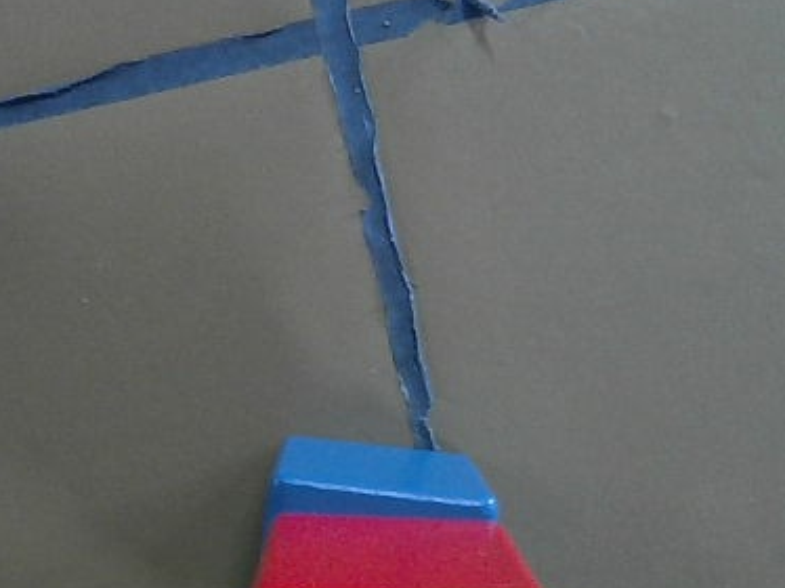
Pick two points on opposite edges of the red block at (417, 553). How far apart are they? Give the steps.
Actual size: about 4.8 cm
Opposite edges: (262, 555), (519, 552)
Size in pixels = sqrt((519 - 262)^2 + (555 - 552)^2) = 257 px
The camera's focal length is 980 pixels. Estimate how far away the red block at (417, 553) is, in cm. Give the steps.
Depth = focal length * actual size / size in pixels = 980 * 4.8 / 257 = 18.3 cm
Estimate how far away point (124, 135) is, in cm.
25.8
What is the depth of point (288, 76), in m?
0.259
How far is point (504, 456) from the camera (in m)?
0.257
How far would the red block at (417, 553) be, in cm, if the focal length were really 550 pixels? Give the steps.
Depth = focal length * actual size / size in pixels = 550 * 4.8 / 257 = 10.3 cm
